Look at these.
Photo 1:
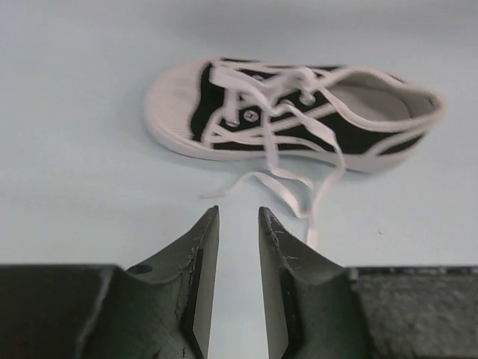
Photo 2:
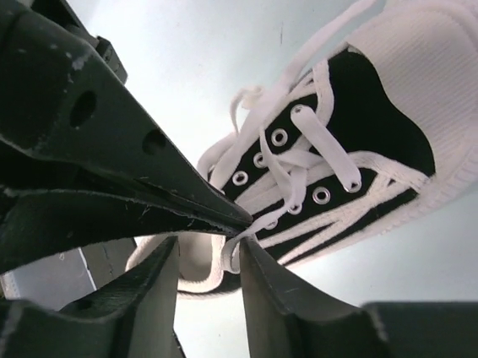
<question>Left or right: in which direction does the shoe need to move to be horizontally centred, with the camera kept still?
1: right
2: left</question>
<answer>2</answer>
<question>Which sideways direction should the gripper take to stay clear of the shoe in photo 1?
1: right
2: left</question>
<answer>2</answer>
